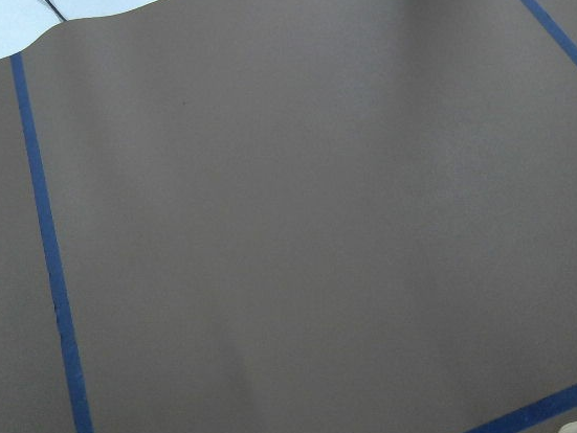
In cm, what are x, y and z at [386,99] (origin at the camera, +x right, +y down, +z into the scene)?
(7.2, -8.5, 35.7)

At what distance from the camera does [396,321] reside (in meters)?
0.289

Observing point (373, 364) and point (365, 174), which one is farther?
point (365, 174)

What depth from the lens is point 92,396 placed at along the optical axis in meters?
0.290

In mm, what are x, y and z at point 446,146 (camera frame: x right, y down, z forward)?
(108, -48, 336)

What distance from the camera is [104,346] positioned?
302 mm

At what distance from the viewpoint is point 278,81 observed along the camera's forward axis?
37.5cm

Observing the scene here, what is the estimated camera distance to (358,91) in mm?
363

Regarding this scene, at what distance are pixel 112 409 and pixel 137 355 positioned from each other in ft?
0.110

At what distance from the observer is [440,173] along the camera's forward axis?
32.8cm

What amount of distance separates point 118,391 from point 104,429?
0.071 ft

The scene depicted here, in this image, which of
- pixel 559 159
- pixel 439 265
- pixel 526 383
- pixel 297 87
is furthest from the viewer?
pixel 297 87

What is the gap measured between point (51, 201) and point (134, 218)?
0.217ft

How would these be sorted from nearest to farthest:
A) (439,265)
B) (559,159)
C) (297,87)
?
(439,265) → (559,159) → (297,87)

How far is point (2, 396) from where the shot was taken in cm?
29.5

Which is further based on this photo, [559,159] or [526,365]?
[559,159]

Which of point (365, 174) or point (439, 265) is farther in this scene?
point (365, 174)

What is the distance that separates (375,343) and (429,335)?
32 mm

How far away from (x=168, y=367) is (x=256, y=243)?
9.4cm

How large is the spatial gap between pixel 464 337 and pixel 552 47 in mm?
230

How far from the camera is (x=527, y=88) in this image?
348 millimetres

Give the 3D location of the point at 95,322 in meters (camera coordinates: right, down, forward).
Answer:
(-0.123, 0.068, 0.309)

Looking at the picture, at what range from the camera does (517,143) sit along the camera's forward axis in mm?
331
